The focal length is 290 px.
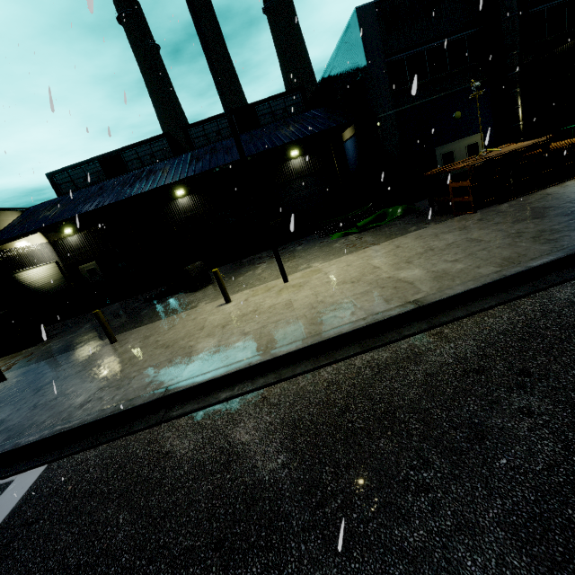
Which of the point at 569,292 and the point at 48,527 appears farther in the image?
the point at 569,292

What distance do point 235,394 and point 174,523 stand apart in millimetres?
1966

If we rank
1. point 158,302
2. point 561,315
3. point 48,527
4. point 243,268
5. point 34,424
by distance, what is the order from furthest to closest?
point 243,268 → point 158,302 → point 34,424 → point 561,315 → point 48,527

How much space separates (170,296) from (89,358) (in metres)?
5.98

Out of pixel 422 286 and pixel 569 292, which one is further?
pixel 422 286

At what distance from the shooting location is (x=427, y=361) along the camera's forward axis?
4.28 m

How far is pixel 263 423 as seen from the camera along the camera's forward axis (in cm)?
418

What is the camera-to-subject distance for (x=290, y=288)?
8.85m

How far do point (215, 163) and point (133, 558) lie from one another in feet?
59.2

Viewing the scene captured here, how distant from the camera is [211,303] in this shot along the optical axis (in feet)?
33.7

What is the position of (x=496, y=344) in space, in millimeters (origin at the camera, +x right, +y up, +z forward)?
(3014, -823, 4148)

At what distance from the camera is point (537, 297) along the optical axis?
4863 mm

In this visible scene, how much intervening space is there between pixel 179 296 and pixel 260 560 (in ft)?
41.5

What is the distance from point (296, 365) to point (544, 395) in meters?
3.34

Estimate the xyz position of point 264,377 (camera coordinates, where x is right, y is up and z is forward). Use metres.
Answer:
(-0.41, -1.61, 5.14)

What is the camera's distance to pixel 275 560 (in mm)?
2547

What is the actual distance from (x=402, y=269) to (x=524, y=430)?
491 cm

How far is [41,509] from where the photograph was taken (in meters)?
4.00

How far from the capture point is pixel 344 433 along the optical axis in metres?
3.56

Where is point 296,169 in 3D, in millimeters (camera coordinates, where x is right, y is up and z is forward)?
(757, 9484, 23078)

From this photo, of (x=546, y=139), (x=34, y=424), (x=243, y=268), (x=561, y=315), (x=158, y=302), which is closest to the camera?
(x=561, y=315)

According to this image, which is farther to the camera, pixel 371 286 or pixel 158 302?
pixel 158 302

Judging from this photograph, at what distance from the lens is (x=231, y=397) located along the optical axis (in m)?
4.95
